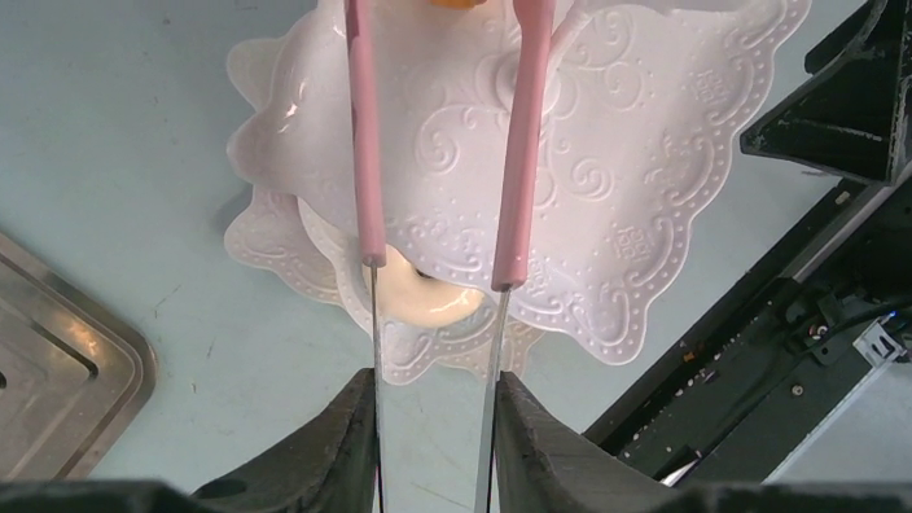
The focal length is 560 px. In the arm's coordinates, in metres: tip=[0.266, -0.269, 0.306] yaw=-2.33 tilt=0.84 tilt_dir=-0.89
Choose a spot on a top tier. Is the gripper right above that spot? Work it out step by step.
Top tier: at (622, 156)
Going straight down, the gripper lands at: (403, 330)
Offset right in the image ≈ 0.070 m
Offset up in the image ≈ 0.070 m
Image right, in the arm's axes = (cos(yaw), sin(yaw)) = (cos(-2.33), sin(-2.33)) = (-0.688, -0.725)
Image up, in the arm's axes = (-sin(yaw), cos(yaw)) = (0.725, -0.688)
Move = offset right × image right + offset up × image up = 0.070 × (-0.688, -0.725) + 0.070 × (0.725, -0.688) = (0.003, -0.099) m
New position = tip + move = (0.266, -0.269) + (0.003, -0.099) = (0.269, -0.368) m
Distance to move = √(0.003² + (-0.099)²) = 0.099 m
Lined up (within 0.02 m)? 0.099 ≥ 0.02, so no
